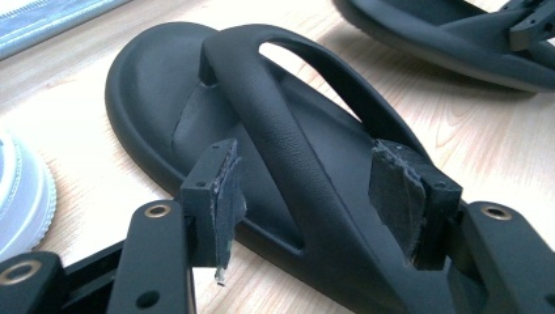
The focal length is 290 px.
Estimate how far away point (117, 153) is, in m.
0.167
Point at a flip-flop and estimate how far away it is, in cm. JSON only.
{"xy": [199, 93], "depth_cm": 18.1}
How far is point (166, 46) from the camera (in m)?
0.190
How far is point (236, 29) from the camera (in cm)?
15.9
